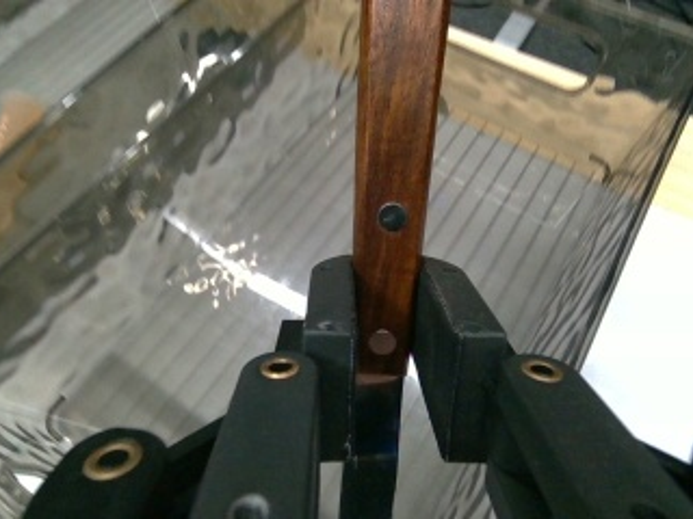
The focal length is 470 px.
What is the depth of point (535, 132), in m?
0.248
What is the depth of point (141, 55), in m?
0.186
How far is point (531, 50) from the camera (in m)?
0.225
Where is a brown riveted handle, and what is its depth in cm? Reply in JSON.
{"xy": [403, 24], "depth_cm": 7.2}
